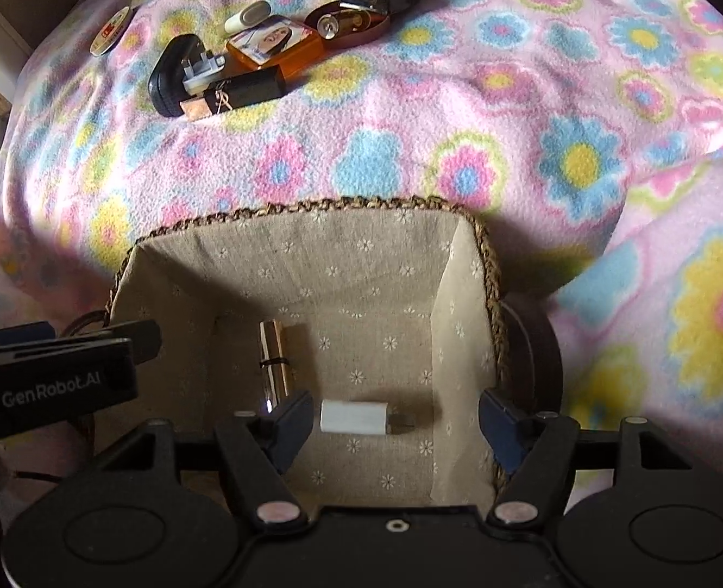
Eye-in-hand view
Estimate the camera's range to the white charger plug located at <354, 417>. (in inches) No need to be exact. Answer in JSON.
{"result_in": 9}
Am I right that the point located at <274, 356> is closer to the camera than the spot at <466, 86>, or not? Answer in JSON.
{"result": false}
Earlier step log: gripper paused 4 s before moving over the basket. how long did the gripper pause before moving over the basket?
It paused for 4 s.
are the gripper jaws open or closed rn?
open
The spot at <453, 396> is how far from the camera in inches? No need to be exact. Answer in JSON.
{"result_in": 9}
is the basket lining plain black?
No, the lining is beige with small white flowers.
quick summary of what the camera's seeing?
A black gripper is over a fabric-lined basket holding a shiny gold-toned tube and a white block-shaped item, with more small items on a floral fleece blanket behind it.
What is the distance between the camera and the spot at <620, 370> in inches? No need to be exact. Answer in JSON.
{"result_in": 5}
